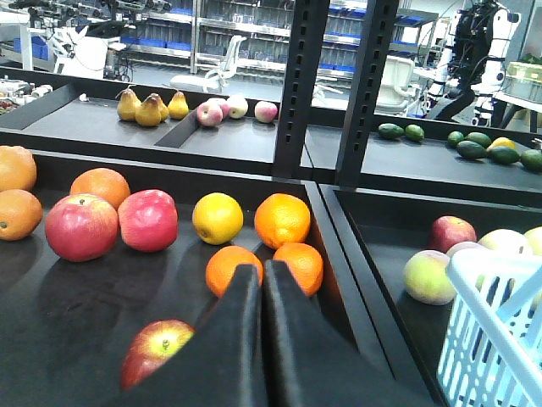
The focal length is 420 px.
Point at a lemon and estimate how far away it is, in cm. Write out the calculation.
Position in the image: (217, 215)
Endpoints: (194, 229), (240, 206)
Span in pixels = √((240 − 194)² + (229 − 206)²) = 51 px
Actual span ≈ 8.1 cm
Distance = focal length × actual span / span in pixels = 420 × 8.1 / 51 = 66.7 cm
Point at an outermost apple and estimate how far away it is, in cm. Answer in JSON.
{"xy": [161, 339], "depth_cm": 37.5}
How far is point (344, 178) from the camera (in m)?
0.841
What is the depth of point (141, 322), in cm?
50.4
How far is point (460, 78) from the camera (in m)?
2.486
